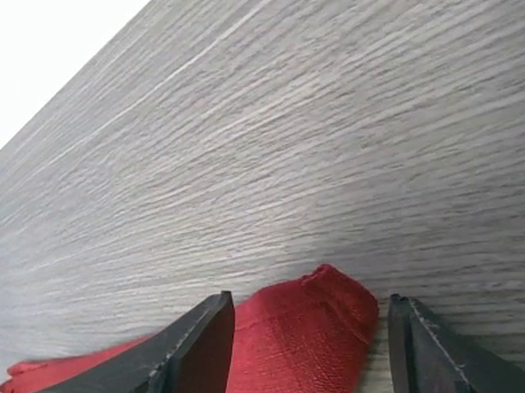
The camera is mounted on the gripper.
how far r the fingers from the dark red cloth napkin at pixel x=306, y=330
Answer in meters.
~0.007 m
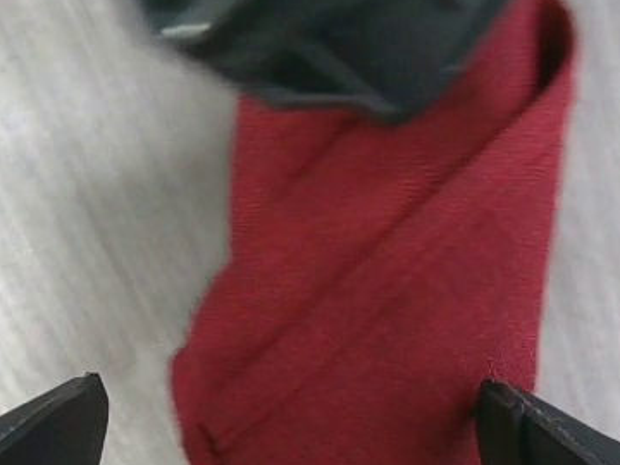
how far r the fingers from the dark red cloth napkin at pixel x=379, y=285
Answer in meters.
~0.033 m
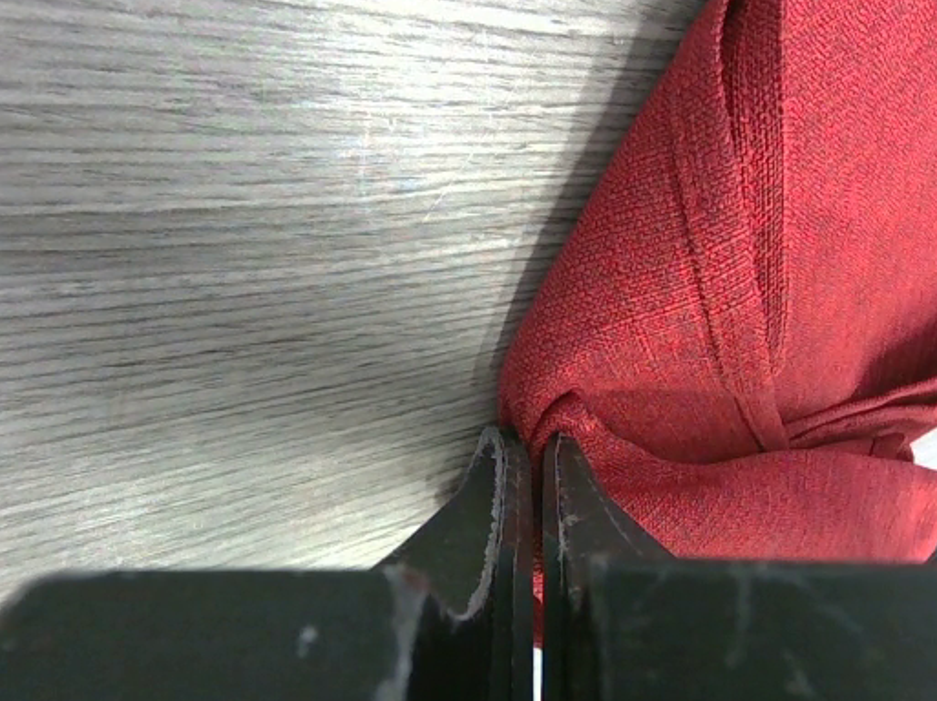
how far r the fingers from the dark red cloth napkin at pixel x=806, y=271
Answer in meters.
~0.090 m
